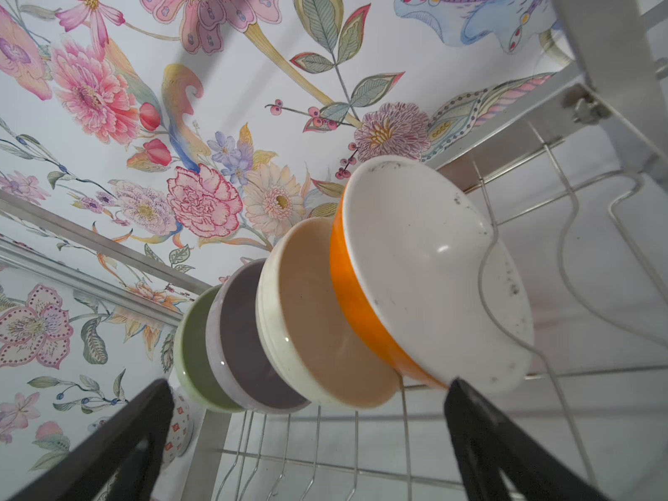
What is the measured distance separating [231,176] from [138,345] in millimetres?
572

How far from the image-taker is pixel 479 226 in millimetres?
179

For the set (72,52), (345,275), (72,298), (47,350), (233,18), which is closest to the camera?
(345,275)

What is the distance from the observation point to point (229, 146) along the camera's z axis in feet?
1.206

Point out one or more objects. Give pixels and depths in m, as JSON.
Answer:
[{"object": "orange bowl", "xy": [426, 268], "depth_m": 0.169}]

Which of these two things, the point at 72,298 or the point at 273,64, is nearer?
the point at 273,64

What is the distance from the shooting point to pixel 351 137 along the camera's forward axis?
0.349m

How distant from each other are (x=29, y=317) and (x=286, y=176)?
672 mm

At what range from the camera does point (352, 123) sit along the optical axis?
1.104 ft

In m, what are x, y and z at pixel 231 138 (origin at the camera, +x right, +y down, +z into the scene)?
(-0.140, -0.142, 0.359)

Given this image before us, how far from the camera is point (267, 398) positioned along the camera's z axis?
19.6 centimetres

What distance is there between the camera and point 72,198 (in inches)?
17.96

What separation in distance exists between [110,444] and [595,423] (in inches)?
7.78

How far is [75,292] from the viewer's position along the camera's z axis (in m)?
0.632

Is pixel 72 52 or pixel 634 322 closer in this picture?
pixel 634 322

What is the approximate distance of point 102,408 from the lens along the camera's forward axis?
1.983 ft

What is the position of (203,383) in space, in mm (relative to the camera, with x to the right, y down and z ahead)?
(-113, 107, 235)

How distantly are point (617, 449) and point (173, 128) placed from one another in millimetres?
466
